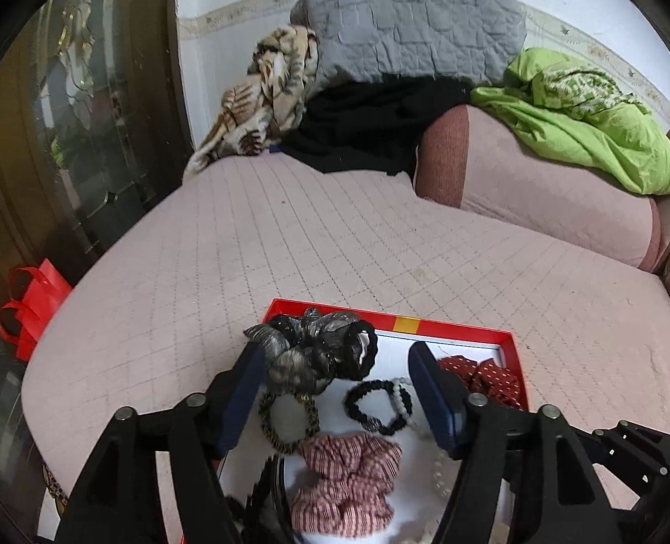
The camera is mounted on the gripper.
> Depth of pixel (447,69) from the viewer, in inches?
18.1 in
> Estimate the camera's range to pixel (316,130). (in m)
0.578 m
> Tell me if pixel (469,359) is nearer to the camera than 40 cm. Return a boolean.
True
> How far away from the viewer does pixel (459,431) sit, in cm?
6.3 cm
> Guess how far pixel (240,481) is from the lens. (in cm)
15.6 cm
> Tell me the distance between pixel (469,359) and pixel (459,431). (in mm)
193 mm
